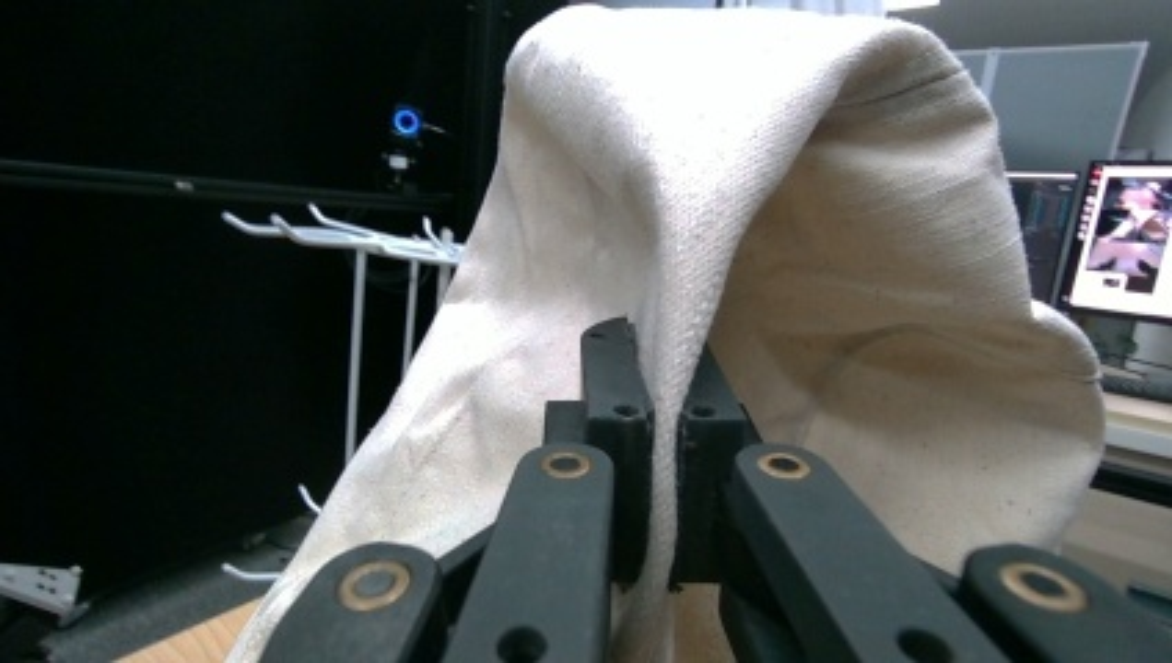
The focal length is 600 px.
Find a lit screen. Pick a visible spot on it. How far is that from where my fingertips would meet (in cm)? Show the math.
Where the fingertips would meet: pixel (632, 366), depth: about 11.2 cm
Lit screen: pixel (1126, 233), depth: about 132.5 cm
Forward = object depth - fingertip depth = 132.5 - 11.2 = 121.3 cm
Right of the fingertips: about 119.3 cm
Down from the fingertips: about -22.3 cm
Straight-line distance = sqrt(forward^2 + right^2 + down^2) = sqrt(121.3^2 + 119.3^2 + (-22.3)^2) = 171.6 cm
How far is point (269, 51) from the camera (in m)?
1.308
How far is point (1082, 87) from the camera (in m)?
1.740
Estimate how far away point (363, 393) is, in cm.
174.6
